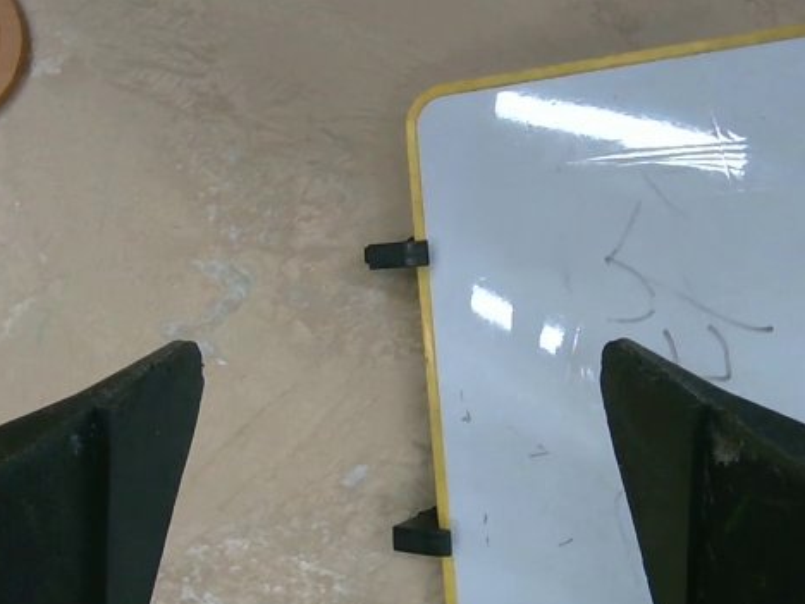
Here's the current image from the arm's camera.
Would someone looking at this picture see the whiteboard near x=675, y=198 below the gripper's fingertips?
No.

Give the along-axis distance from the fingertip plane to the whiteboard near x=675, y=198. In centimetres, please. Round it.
14 cm from the fingertips.

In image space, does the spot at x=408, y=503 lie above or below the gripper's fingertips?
In the picture, the spot at x=408, y=503 is below the gripper's fingertips.

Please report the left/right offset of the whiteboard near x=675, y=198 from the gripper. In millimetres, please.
125 mm to the right, more or less.

